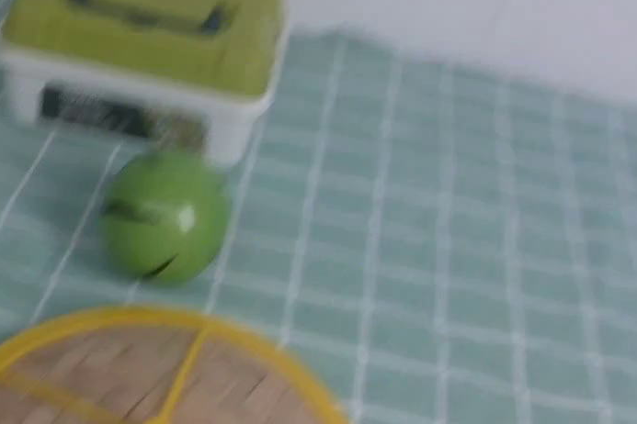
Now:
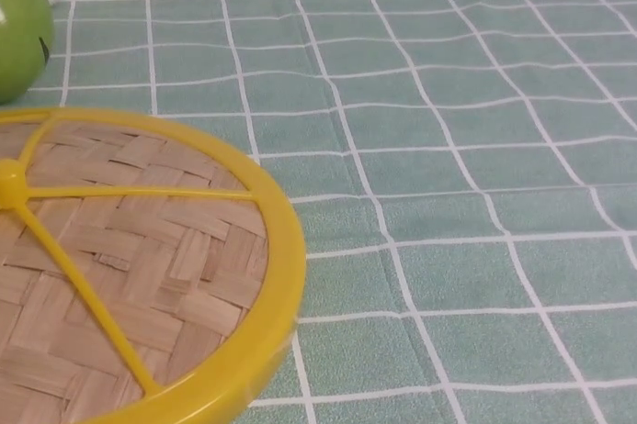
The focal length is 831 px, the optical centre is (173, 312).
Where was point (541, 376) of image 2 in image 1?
out of view
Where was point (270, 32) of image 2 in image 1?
[406, 257]
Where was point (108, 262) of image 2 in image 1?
out of view
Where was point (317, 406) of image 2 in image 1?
out of view
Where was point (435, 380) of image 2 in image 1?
out of view
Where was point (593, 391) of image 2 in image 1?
out of view
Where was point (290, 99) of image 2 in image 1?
[403, 347]
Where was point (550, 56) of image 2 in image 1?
out of view
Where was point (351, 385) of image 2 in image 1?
out of view
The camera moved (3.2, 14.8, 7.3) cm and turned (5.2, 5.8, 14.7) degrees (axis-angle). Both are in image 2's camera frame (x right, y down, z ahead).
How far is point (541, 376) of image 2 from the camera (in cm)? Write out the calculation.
Same point in image 1: out of view, so can't triangulate
Estimated depth ≈ 28.7 cm
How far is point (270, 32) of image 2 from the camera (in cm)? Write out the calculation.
Same point in image 1: (406, 257)
Lens distortion: small
With the camera's turn undone = (406, 257) rotated by (-5.2, -5.8, -14.7) degrees = (306, 287)
Parallax in y = 287 - 32 = 255 px
Pixels from centre = 287 - 312 = -25 px
Depth = (focal length · move down - pixels from centre · move ahead) / parallax = (831 · 14.8 - (-25) · 7.3) / 255 = (12298.8 - (-182.5)) / 255 = 12481.3 / 255 = 48.9 cm
